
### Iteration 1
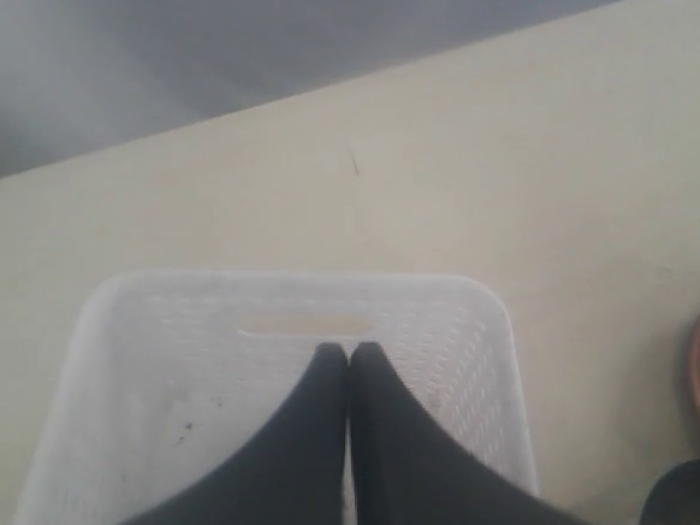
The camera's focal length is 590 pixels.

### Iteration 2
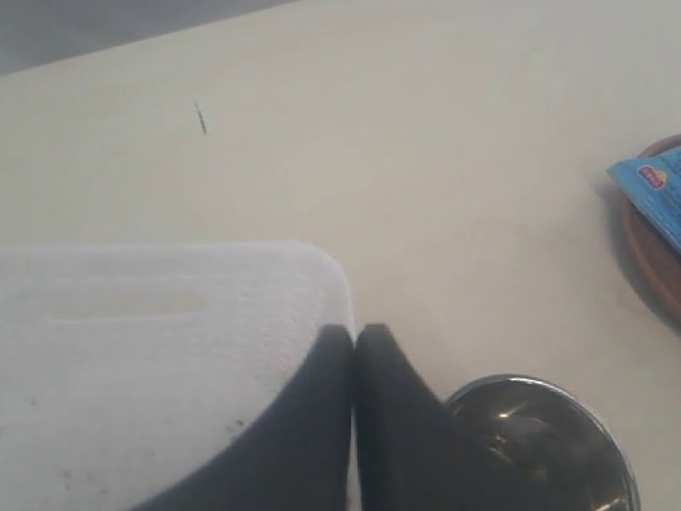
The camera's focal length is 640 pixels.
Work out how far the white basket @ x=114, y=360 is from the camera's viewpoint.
26.3 centimetres
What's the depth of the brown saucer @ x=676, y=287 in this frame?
31.6 centimetres
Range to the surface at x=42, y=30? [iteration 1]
31.6 centimetres
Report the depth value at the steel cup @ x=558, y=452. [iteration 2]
21.5 centimetres
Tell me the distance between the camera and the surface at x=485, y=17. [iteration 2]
43.2 centimetres
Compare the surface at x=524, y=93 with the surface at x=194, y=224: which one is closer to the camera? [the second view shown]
the surface at x=194, y=224
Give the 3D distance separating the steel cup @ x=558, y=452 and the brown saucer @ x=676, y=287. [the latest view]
14.6 centimetres
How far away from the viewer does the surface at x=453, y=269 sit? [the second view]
32.2 centimetres
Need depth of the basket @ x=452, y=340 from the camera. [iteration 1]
23.2 centimetres
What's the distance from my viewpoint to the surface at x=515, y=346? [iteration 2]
30.4 centimetres
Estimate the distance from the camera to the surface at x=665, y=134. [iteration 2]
39.2 centimetres
